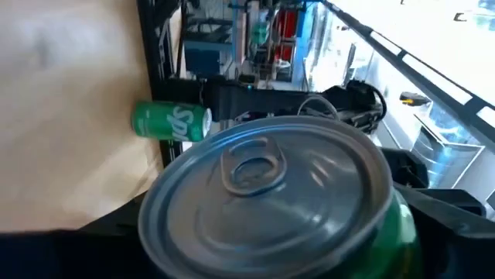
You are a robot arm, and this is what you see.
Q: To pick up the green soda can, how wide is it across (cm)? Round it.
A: 6 centimeters
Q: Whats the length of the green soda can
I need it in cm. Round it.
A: 13 centimeters
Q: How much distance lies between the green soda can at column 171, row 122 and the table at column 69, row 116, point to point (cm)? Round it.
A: 14 centimeters
